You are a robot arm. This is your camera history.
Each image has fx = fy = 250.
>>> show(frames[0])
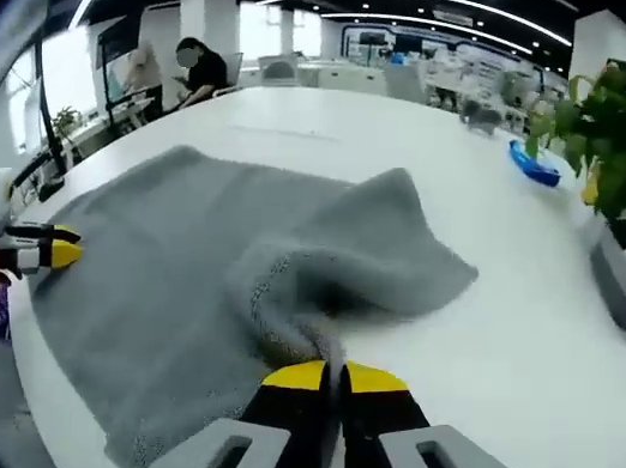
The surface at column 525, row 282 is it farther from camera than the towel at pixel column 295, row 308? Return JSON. {"estimate": true}
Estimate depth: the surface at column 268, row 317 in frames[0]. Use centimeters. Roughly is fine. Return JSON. {"estimate_cm": 14}
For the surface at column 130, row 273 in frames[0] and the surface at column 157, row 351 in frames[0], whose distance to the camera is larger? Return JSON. {"estimate": "surface at column 130, row 273 in frames[0]"}
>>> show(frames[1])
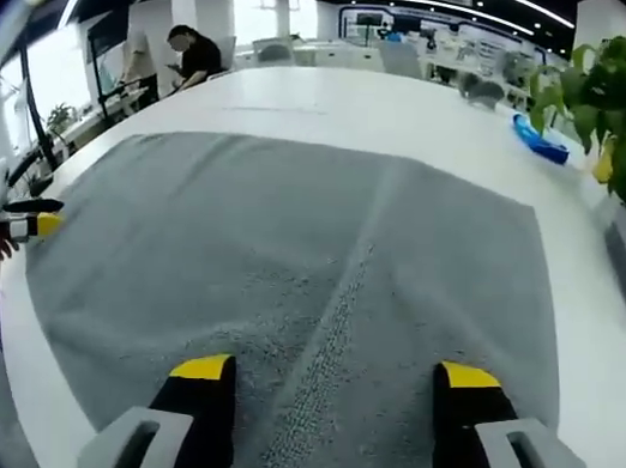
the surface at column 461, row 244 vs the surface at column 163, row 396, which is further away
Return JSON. {"estimate": "surface at column 461, row 244"}
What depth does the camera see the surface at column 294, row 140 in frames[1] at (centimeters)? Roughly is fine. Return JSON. {"estimate_cm": 31}
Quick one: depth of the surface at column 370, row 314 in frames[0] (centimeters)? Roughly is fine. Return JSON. {"estimate_cm": 17}
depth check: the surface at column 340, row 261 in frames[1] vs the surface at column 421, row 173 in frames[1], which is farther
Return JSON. {"estimate": "surface at column 421, row 173 in frames[1]"}
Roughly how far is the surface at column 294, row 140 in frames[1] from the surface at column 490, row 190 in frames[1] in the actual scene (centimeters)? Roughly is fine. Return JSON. {"estimate_cm": 24}
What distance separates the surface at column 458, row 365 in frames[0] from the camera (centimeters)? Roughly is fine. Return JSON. {"estimate_cm": 13}
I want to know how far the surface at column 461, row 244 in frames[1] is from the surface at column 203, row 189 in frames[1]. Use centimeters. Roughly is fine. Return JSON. {"estimate_cm": 24}
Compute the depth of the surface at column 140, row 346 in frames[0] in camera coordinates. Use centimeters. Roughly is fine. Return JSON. {"estimate_cm": 14}
